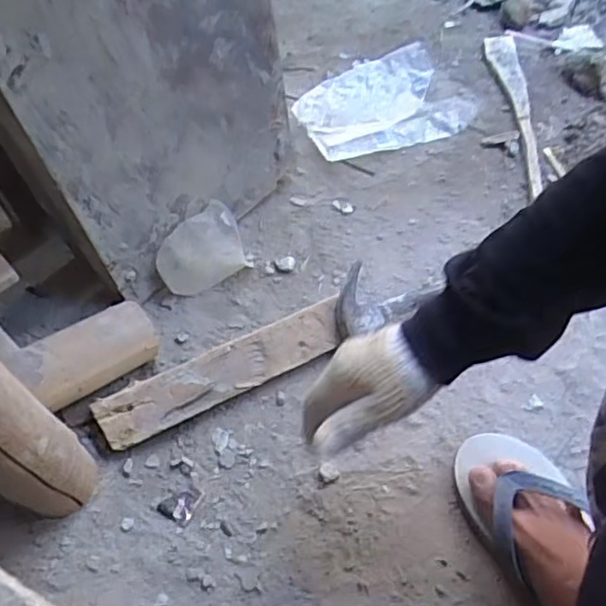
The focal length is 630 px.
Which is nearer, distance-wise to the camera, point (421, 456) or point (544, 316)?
point (544, 316)

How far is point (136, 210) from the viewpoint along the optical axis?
0.678 metres

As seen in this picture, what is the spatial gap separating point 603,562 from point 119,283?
0.577m

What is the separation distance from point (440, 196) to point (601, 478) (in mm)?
504

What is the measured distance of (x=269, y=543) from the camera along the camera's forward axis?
0.599 m

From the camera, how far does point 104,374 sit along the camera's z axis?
0.633 metres

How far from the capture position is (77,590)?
0.572 m

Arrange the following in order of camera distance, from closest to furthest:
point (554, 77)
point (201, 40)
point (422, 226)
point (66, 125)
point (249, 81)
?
point (66, 125), point (201, 40), point (249, 81), point (422, 226), point (554, 77)

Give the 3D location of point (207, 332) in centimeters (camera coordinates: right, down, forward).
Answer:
(-11.1, 3.4, 73.1)

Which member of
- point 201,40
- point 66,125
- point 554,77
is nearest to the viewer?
point 66,125

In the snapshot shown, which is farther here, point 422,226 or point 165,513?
point 422,226

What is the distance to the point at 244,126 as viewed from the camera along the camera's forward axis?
0.746 metres

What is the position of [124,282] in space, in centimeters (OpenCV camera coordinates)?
(-20.5, -2.3, 71.8)

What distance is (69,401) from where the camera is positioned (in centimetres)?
62.7

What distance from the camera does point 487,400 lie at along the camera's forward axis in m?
0.681

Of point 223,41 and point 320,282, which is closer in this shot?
point 223,41

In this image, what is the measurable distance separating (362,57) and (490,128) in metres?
0.235

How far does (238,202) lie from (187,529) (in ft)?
1.323

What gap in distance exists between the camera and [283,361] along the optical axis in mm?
686

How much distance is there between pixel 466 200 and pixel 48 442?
1.928 feet

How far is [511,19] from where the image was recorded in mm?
1020

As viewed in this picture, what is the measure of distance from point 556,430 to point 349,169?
0.430 metres

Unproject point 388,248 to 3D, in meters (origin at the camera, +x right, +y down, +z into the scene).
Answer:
(0.108, -0.069, 0.794)
